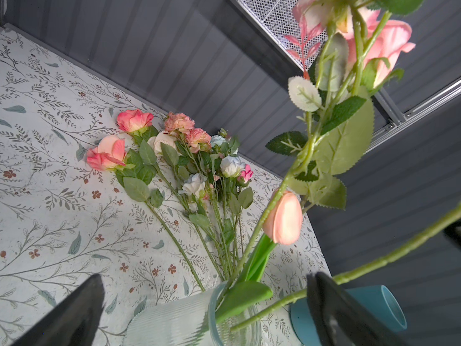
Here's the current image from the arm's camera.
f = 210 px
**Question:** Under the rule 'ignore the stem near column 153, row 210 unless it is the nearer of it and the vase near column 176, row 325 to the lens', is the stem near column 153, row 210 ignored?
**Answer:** yes

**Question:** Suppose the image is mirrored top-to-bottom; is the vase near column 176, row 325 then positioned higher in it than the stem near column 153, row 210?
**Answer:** yes

